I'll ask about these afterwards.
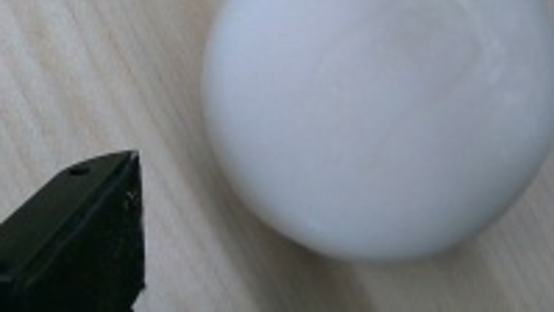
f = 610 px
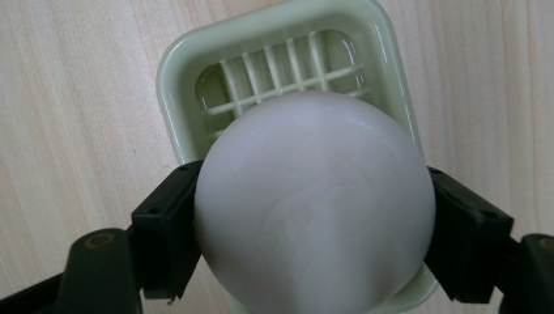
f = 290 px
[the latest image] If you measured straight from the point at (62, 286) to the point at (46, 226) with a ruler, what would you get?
Best guess: 12.0 centimeters.
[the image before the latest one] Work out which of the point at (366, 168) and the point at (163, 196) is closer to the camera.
The nearer one is the point at (366, 168).
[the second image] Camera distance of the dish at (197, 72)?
Maybe 10.3 centimeters.
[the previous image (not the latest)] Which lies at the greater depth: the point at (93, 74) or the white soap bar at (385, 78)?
The point at (93, 74) is further.
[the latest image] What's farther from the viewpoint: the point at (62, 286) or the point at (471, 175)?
The point at (471, 175) lies farther out.
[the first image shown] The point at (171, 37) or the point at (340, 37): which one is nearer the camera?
The point at (340, 37) is nearer the lens.
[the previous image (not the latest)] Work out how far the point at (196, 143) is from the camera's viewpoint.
Estimated at 14.1 centimeters.
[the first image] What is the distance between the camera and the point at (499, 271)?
It's about 14.0 centimeters away.
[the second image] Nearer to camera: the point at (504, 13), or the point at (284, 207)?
I'd say the point at (284, 207).
